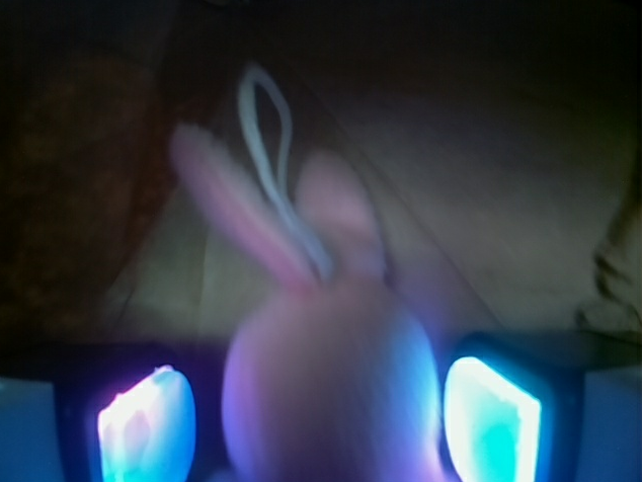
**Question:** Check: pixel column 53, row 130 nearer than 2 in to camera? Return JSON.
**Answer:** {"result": false}

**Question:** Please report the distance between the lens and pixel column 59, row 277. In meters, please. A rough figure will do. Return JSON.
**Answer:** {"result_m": 0.09}

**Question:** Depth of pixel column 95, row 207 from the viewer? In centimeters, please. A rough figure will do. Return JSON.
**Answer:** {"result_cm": 9}

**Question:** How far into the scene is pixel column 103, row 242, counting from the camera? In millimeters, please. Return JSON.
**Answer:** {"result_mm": 88}

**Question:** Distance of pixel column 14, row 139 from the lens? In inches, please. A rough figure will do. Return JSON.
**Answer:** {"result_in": 4}

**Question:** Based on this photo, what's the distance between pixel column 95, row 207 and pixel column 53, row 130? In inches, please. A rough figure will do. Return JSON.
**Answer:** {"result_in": 1}

